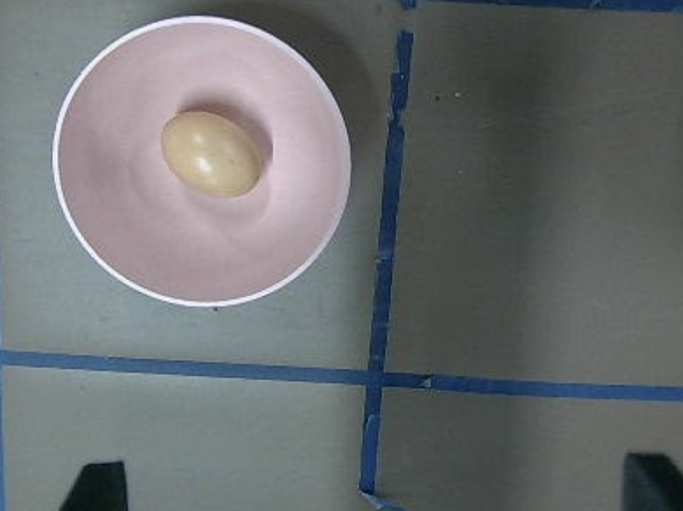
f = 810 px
Question: Does the egg located at (209, 153) need a bigger clear spot on the shelf than the pink bowl located at (186, 247) before the robot sets it down?
Answer: no

Question: At the same range, which of the pink bowl located at (186, 247) or the egg located at (209, 153) would return more points to a depth camera?
Answer: the pink bowl

